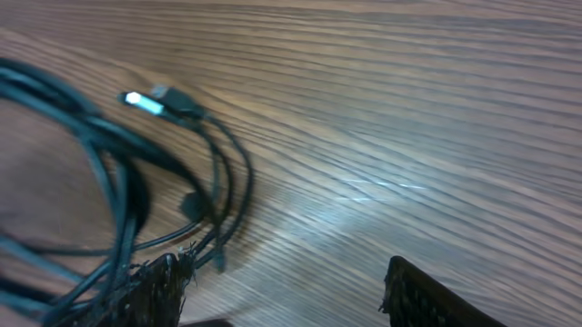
Q: How much distance separates the camera from the point at (455, 197), in millimeters?
A: The depth is 194 millimetres.
Q: Can you tell if the point at (29, 20) is closer to the camera than the point at (323, 173)? Answer yes or no.
A: no
Q: Check if the point at (305, 130) is closer to camera than the point at (377, 249). Answer yes or no.
A: no
Q: Would the point at (276, 163) be more than 140 millimetres from the camera in this shot? Answer yes or no.
A: yes
